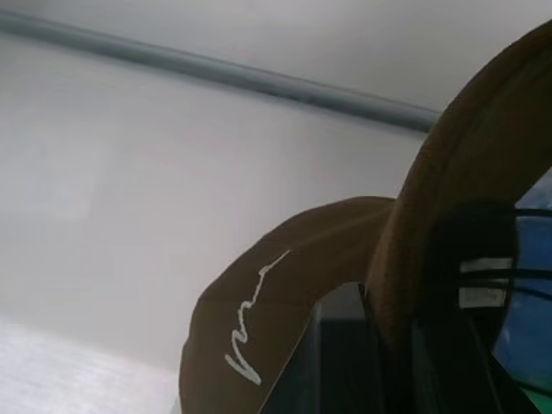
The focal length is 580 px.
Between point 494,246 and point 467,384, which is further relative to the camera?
point 494,246

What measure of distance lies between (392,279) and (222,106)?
0.787m

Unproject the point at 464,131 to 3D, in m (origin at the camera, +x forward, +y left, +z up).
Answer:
(0.083, -0.028, 0.011)

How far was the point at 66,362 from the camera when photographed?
702 mm

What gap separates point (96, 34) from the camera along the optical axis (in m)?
0.905

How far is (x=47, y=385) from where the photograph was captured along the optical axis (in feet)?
2.269

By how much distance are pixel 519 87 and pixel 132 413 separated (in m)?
0.663

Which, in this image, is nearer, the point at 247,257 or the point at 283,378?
the point at 283,378

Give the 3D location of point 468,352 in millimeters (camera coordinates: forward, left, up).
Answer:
(69, -24, -18)

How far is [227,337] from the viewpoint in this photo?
0.152m

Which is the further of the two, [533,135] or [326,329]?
[533,135]

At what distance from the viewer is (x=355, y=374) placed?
0.068 m

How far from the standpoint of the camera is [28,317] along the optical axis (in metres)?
0.731

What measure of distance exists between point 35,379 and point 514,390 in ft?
2.389

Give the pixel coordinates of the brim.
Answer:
[498,109]

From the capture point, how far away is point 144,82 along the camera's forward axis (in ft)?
2.875

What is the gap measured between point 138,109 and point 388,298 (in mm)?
819

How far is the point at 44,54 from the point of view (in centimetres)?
91.3
